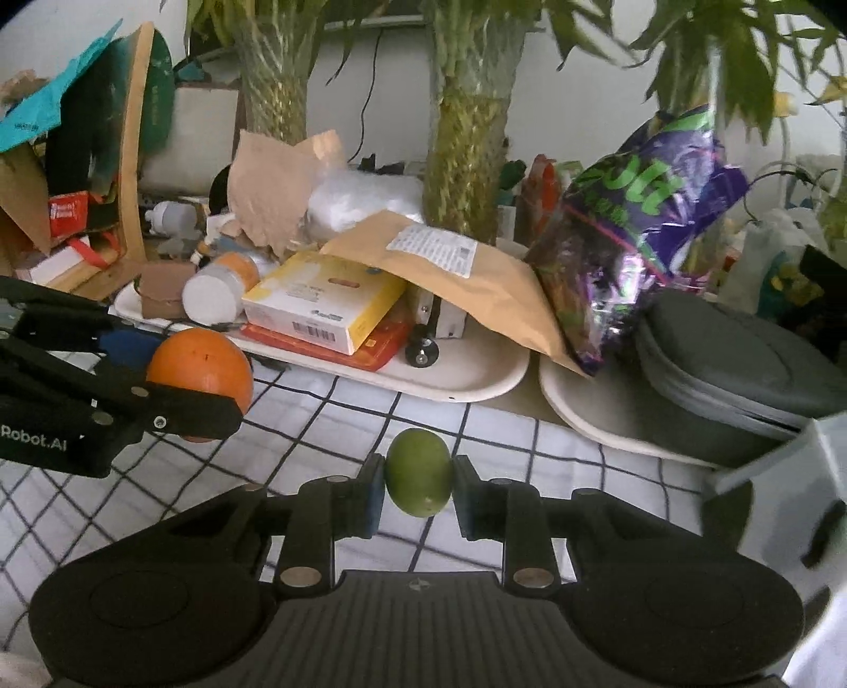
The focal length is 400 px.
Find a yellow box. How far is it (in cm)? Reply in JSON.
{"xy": [323, 305], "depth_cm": 29.5}
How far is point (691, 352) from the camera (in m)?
0.20
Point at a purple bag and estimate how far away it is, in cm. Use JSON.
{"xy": [636, 238], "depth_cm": 23.2}
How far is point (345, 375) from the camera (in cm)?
27.0
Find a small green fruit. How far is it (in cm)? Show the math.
Pixel: (419, 472)
Edge pixels: (419, 428), (419, 517)
Apparent size = 517 - 428 = 89 px
Physical size ≈ 3.1 cm
Depth = focal length · physical size / apparent size = 400 · 3.1 / 89 = 13.9 cm
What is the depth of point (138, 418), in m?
0.10
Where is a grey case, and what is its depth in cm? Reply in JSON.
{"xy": [741, 355], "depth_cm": 19.2}
